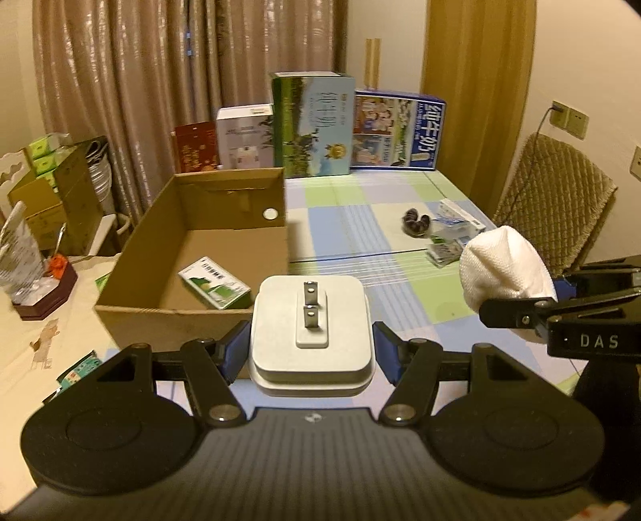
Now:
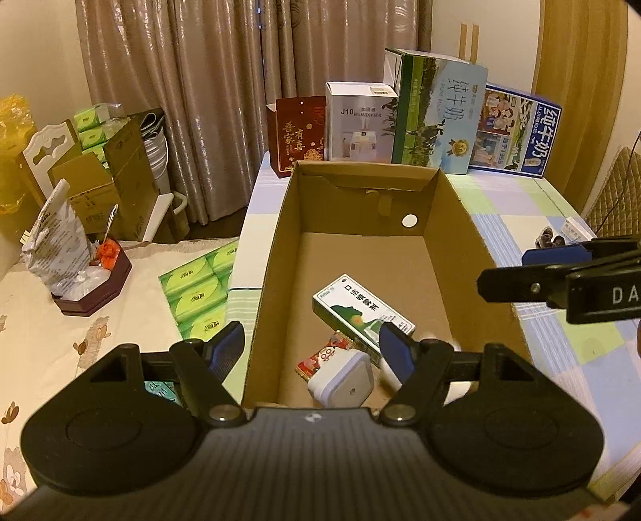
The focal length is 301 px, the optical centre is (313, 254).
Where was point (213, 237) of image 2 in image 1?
hidden
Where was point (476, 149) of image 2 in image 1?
[357, 151]
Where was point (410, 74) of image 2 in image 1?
[280, 94]
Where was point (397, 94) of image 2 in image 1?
[272, 112]
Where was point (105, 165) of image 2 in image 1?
[55, 190]
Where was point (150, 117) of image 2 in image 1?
[94, 145]
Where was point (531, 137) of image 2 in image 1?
[414, 133]
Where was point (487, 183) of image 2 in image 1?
[369, 180]
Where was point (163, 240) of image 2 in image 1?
[104, 254]
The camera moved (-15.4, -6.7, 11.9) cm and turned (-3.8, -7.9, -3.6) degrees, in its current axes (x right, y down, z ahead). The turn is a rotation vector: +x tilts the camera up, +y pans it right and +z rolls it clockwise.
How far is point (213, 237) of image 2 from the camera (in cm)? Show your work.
In image 1: hidden, so can't triangulate
Estimated depth ≈ 168.4 cm
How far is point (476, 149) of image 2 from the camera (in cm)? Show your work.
In image 1: (357, 151)
Lens distortion: too large to triangulate
Estimated depth ≈ 64.3 cm
